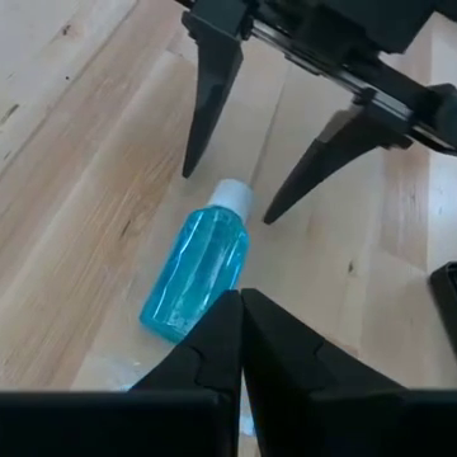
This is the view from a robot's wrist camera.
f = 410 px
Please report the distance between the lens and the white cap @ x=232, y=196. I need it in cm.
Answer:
22.1 centimeters.
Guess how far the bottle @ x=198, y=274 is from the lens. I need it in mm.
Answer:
192 millimeters.
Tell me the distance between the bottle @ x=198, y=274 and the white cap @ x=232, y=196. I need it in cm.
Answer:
5.2 centimeters.
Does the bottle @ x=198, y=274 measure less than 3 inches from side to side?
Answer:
Yes.
